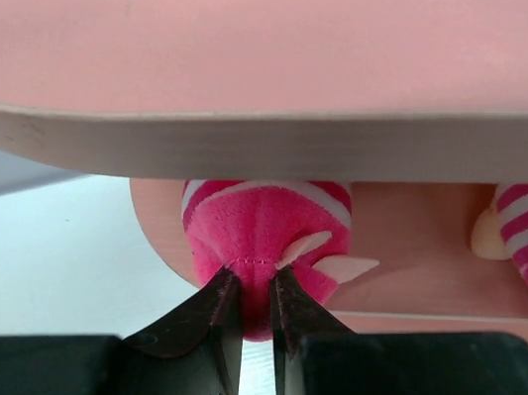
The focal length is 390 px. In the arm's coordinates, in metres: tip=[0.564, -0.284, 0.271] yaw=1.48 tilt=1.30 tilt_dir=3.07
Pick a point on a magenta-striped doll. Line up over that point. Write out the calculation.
Magenta-striped doll: pixel (254, 227)
Where the gripper would land: (258, 264)
Gap right in the picture ≈ 0.002 m
Gap up in the picture ≈ 0.005 m
Picture right, in the arm's axes = (cos(yaw), sin(yaw)) = (cos(1.48), sin(1.48)) = (0.091, 0.996)
Picture up, in the arm's axes = (-sin(yaw), cos(yaw)) = (-0.996, 0.091)
Move = gap right · picture right + gap up · picture up = 0.002 · (0.091, 0.996) + 0.005 · (-0.996, 0.091) = (-0.005, 0.002) m
Target = tip + move = (0.564, -0.284) + (-0.005, 0.002) = (0.559, -0.282) m
Length of the move = √((-0.005)² + 0.002²) = 0.005 m
Lined up already (within 0.02 m)? 0.005 < 0.02, so yes
